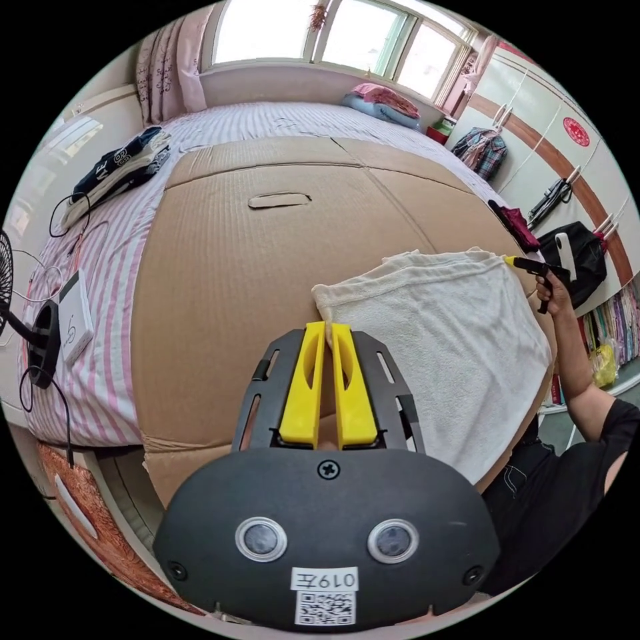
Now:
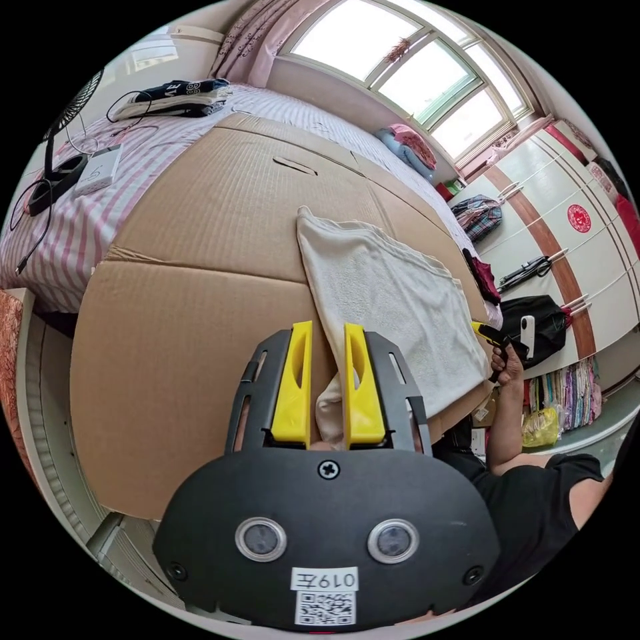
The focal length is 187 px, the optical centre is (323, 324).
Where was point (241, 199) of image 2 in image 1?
[238, 308]
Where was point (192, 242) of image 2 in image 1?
[217, 411]
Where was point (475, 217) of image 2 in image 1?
[479, 154]
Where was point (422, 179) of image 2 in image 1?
[411, 131]
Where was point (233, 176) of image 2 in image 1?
[211, 269]
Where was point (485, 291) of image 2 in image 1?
[526, 245]
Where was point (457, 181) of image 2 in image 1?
[444, 120]
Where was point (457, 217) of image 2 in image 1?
[462, 158]
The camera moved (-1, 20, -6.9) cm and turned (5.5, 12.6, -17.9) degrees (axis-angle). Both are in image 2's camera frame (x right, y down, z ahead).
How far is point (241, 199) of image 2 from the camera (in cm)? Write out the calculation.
Same point in image 1: (238, 308)
Lens distortion: too large to triangulate
Depth by eye ≈ 30.2 cm
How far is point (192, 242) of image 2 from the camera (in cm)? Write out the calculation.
Same point in image 1: (217, 411)
Lens distortion: too large to triangulate
Depth by eye ≈ 22.7 cm
